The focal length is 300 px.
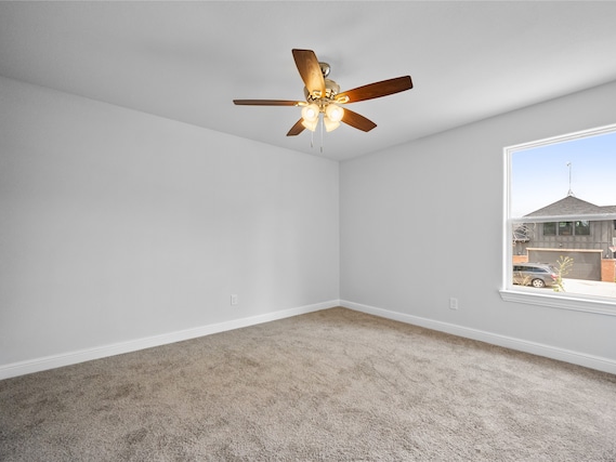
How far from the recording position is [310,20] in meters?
1.86

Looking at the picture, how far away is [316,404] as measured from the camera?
2.13 m

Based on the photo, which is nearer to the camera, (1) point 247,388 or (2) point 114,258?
(1) point 247,388

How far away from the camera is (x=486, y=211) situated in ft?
11.2

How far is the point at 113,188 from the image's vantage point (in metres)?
3.05

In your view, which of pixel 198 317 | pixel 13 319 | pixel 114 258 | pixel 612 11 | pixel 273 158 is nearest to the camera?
pixel 612 11

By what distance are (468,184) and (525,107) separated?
917 millimetres

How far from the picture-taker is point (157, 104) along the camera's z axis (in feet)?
9.94

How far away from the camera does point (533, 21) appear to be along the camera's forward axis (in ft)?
6.15

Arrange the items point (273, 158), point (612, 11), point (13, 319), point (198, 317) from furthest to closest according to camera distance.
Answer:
point (273, 158)
point (198, 317)
point (13, 319)
point (612, 11)

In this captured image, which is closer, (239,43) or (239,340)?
(239,43)

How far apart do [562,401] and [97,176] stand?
4300 mm

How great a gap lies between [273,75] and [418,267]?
2953 millimetres

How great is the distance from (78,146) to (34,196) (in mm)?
584

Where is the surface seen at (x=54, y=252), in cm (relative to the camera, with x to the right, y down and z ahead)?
(-227, 19, 273)

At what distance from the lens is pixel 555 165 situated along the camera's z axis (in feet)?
9.95

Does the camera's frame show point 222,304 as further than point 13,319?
Yes

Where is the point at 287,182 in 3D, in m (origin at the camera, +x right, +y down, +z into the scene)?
(-0.30, -0.73, 4.52)

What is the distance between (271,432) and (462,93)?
312 centimetres

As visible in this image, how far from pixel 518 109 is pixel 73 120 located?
4376mm

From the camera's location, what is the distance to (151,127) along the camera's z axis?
10.8 feet

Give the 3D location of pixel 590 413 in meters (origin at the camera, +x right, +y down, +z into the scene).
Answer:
(1.87, 1.21, 2.01)

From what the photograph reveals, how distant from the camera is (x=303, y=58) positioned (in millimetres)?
1712
